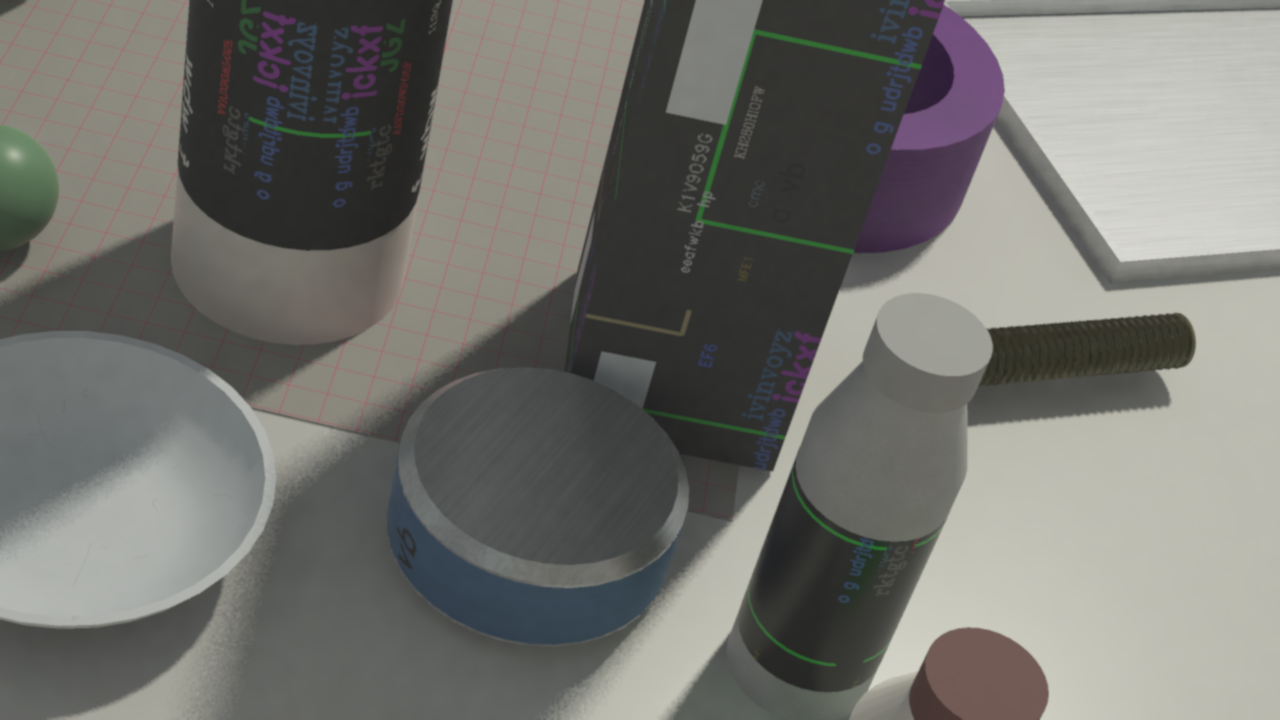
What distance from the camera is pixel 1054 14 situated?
90.1 centimetres

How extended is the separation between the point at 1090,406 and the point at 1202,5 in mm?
283

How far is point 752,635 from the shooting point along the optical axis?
590mm

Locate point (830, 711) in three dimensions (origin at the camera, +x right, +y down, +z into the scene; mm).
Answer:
(54, 100, 596)

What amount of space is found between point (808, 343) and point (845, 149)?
7.3 centimetres

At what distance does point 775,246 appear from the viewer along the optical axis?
60.5cm

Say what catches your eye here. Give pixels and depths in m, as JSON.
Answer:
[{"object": "can", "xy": [535, 506], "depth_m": 0.588}]

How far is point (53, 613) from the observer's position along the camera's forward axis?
0.561 metres

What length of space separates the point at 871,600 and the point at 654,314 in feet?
0.380

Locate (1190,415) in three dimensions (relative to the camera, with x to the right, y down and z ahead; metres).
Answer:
(0.192, 0.019, 0.732)

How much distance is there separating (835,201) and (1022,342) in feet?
0.460

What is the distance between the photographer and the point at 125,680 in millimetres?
561

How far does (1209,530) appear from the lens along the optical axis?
69.2 centimetres

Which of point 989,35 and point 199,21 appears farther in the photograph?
point 989,35

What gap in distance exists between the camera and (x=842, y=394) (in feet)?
1.770

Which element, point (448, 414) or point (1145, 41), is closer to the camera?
point (448, 414)

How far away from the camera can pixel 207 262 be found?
25.65 inches

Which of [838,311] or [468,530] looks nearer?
[468,530]
